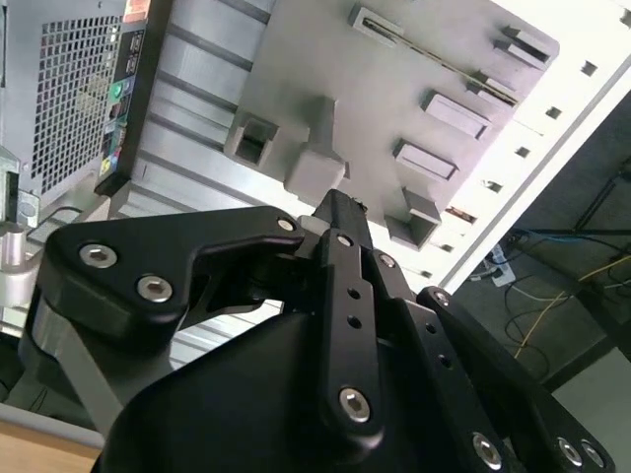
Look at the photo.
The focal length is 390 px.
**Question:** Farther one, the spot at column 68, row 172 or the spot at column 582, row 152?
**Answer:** The farther one is the spot at column 582, row 152.

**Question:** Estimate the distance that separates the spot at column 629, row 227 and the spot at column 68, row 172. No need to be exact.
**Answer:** Looks like 62 inches.

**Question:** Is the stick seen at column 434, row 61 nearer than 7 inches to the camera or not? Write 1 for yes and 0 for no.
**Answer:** 0

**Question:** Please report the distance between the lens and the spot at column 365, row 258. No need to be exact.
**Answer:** Somewhere near 5 inches.

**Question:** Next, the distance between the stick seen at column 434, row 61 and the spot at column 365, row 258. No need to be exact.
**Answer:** My estimate is 10 inches.

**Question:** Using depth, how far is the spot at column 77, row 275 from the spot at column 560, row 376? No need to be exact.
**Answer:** It's about 81 inches.

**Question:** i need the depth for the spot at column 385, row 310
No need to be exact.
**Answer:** Depth: 4 inches.

